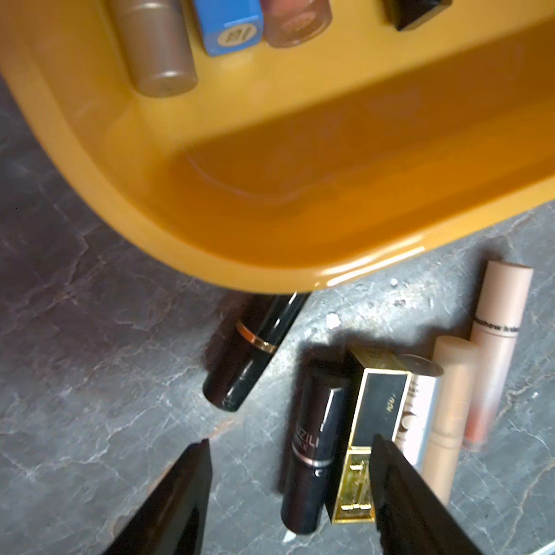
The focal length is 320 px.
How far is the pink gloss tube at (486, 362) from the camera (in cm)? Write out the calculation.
Actual size ≈ 9.2 cm
Endpoints: (466, 448), (511, 264)
Size in the image = √((511 - 466)² + (448 - 264)²) = 189 px
Depth = focal length × actual size / size in the image = 320 × 9.2 / 189 = 15.6 cm
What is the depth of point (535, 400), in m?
0.188
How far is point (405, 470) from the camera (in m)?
0.078
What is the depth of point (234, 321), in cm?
14.0
